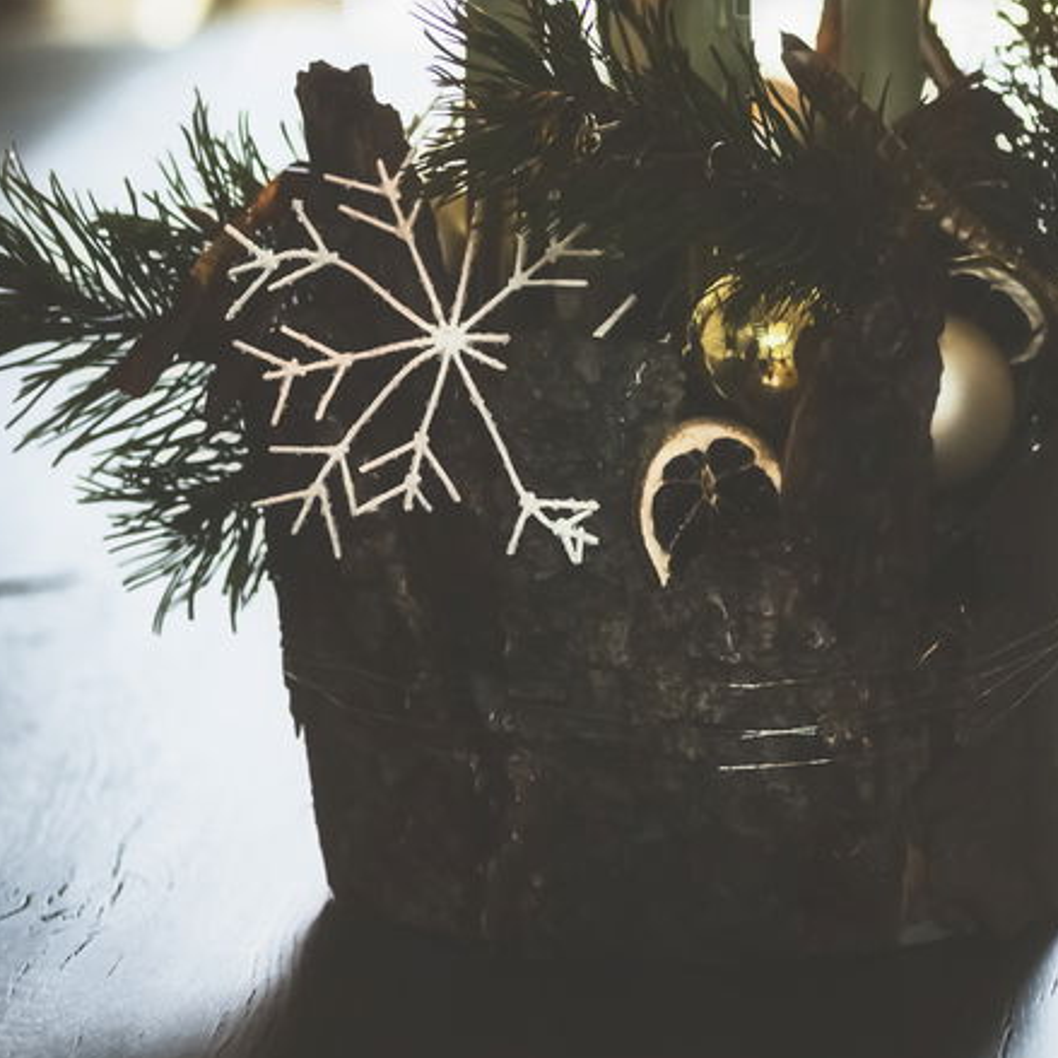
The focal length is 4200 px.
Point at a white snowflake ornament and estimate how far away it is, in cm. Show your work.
Location: (401, 367)
Edge pixels: (314, 179), (507, 550)
Span in the image = sqrt((507 - 314)^2 + (550 - 179)^2) = 418 px
Real span: about 11.5 cm
Depth = focal length * real span / span in the image = 4200 * 11.5 / 418 = 115.6 cm
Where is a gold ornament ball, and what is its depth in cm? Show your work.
Location: (970, 403)
Edge pixels: (965, 483), (977, 326)
Span in the image = sqrt((977 - 965)^2 + (483 - 326)^2) = 157 px
Real span: about 4.3 cm
Depth = focal length * real span / span in the image = 4200 * 4.3 / 157 = 115.0 cm
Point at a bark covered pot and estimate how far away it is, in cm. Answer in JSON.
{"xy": [635, 656], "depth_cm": 114.0}
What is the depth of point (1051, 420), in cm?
117.4
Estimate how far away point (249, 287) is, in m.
1.166
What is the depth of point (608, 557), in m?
1.138
